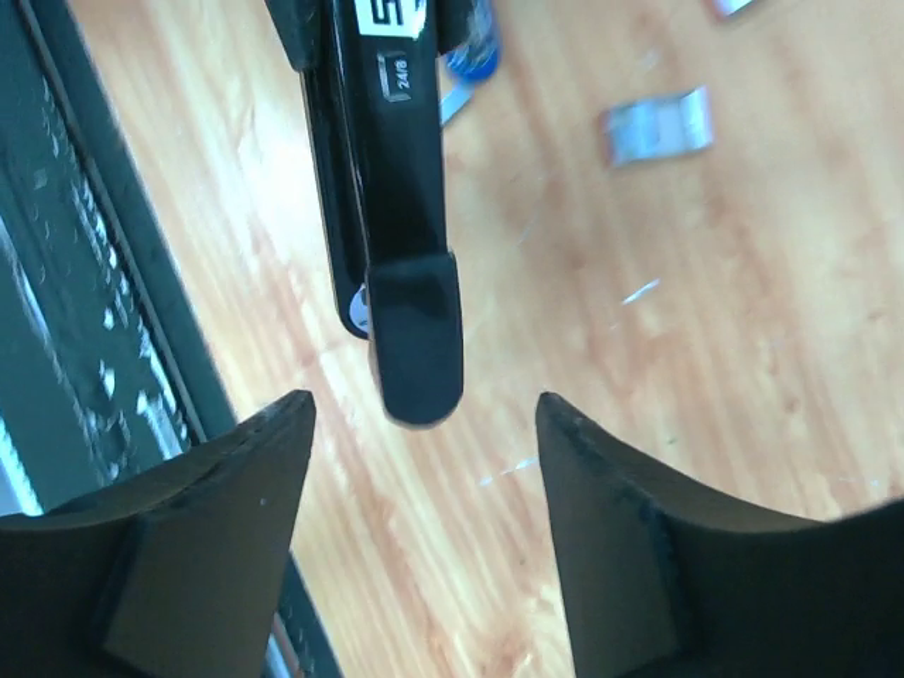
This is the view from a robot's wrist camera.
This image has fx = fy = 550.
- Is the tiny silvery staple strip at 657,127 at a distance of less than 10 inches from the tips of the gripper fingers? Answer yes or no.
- no
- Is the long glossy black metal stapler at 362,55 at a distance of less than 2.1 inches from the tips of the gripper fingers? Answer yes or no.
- no
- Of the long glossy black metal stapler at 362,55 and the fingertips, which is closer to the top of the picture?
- the long glossy black metal stapler at 362,55
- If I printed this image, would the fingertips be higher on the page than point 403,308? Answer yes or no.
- no
